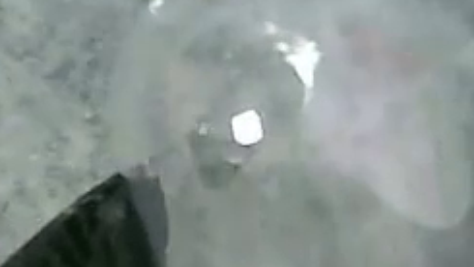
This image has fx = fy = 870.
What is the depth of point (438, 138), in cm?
12.8
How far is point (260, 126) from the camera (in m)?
0.12
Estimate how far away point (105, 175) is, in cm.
12.8
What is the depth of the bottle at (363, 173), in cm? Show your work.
Physical size ~ 4.5 cm
Endpoints: (167, 195), (469, 162)
Size in pixels = sqrt((469 - 167)**2 + (195 - 162)**2) = 304 px
Depth = focal length * physical size / size in pixels = 870 * 4.5 / 304 = 12.9 cm
